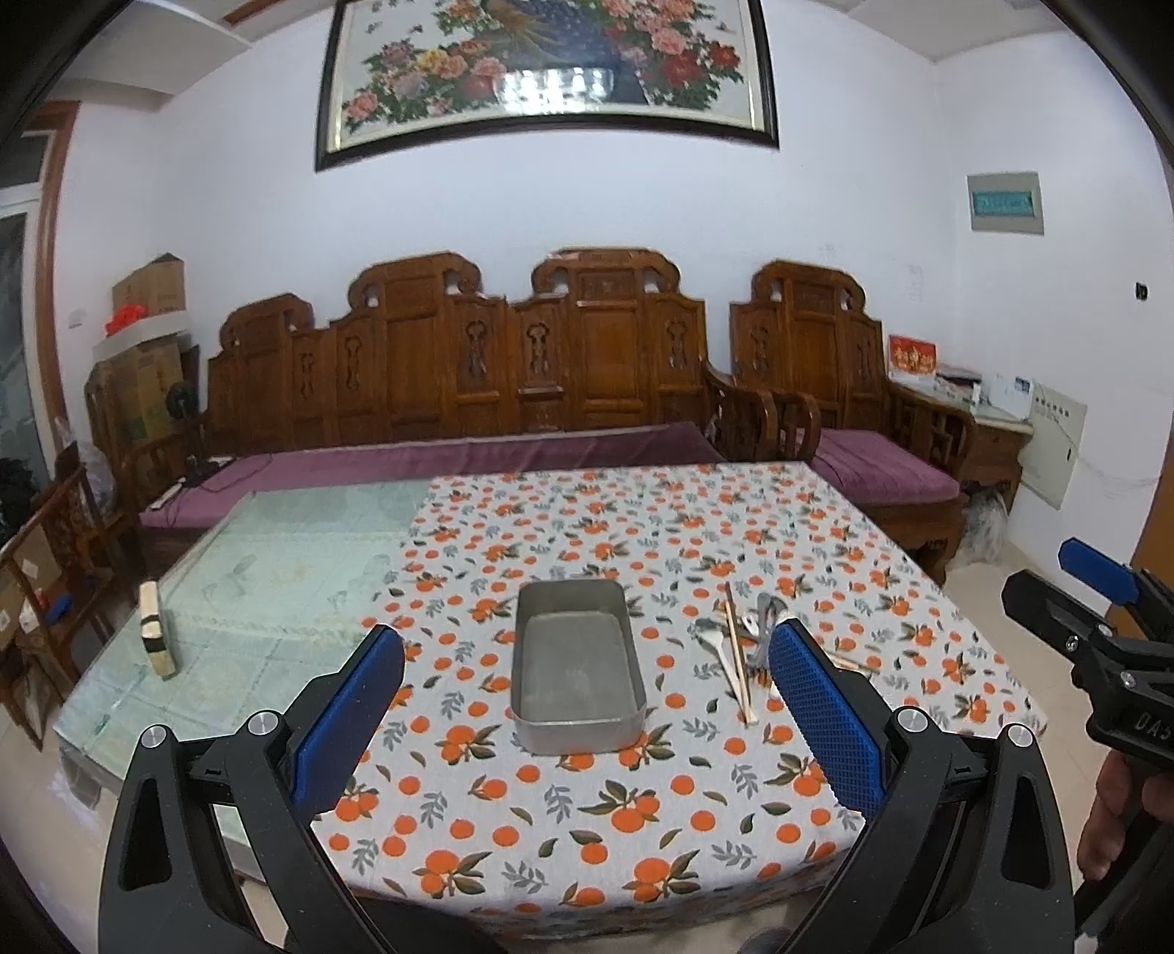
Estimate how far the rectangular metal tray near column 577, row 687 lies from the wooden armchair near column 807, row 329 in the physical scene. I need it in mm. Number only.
1609
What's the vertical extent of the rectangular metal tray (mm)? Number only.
50
